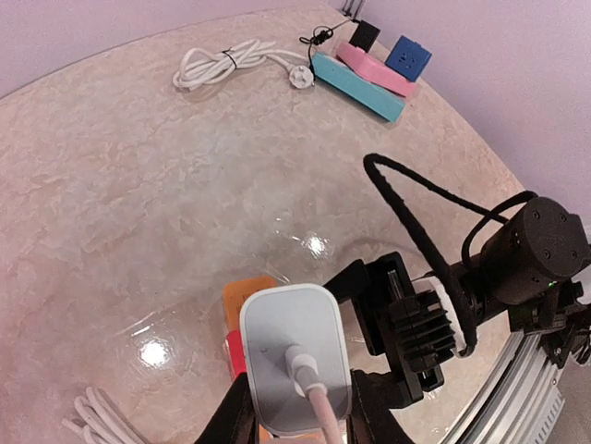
**For the spot at pixel (85, 237) and the white plug seen at (294, 355), how much farther from the camera is the first?**
205 millimeters.

**For the spot at pixel (459, 311) and the spot at pixel (339, 383), how much farther from the camera is the first?**
41 millimeters.

**For the spot at pixel (57, 154) and the spot at pixel (372, 410), how much farther from the camera is the first?**
247 millimeters.

**depth from camera for the spot at pixel (92, 407)**
217 millimeters.

**How much distance separates the camera from the spot at pixel (315, 124)?**
435 millimeters.

**Kindly provide the distance between the white plug seen at (294, 355) and the spot at pixel (315, 124).**
393 millimeters.

